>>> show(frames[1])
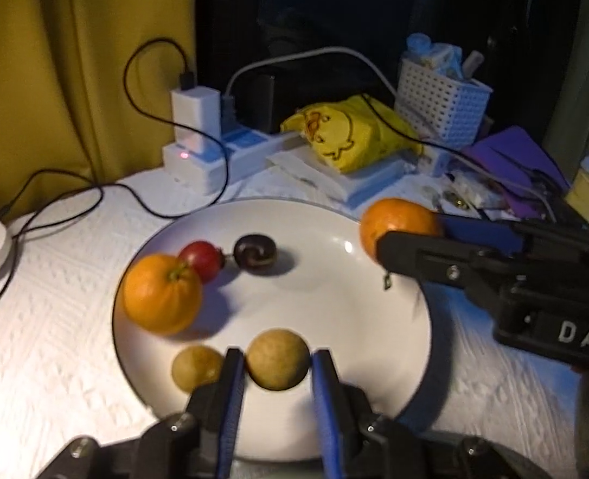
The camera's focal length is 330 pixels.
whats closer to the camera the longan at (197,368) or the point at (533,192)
Weighing the longan at (197,368) against the point at (533,192) for camera distance, the nearer is the longan at (197,368).
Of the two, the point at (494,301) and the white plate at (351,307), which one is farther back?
Of the pair the point at (494,301) and the white plate at (351,307), the one farther out is the white plate at (351,307).
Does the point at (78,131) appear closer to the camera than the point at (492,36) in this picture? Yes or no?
Yes
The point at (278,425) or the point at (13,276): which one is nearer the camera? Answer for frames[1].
In the depth comparison of the point at (278,425) and the point at (13,276), the closer one is the point at (278,425).
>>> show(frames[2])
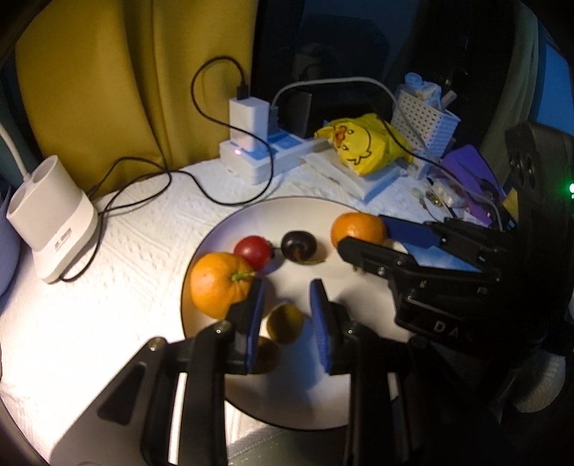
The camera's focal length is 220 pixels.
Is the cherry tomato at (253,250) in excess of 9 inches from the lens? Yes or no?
No
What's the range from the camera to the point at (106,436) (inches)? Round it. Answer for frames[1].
The depth of the point at (106,436) is 5 inches.
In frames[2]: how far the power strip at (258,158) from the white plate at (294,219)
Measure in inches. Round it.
The actual distance between the power strip at (258,158) and the white plate at (294,219) is close to 4 inches.
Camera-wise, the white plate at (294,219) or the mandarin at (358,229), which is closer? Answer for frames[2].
Of the two, the white plate at (294,219) and the mandarin at (358,229), the one nearest the camera is the mandarin.
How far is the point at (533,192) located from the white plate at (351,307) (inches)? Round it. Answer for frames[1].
The distance separating the point at (533,192) and the white plate at (351,307) is roughly 9 inches.
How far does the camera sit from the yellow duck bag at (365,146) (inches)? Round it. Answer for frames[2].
The yellow duck bag at (365,146) is at a depth of 9 inches.
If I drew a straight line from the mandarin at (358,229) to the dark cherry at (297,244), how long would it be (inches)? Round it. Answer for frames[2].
Going straight from the mandarin at (358,229) to the dark cherry at (297,244) covers 2 inches.
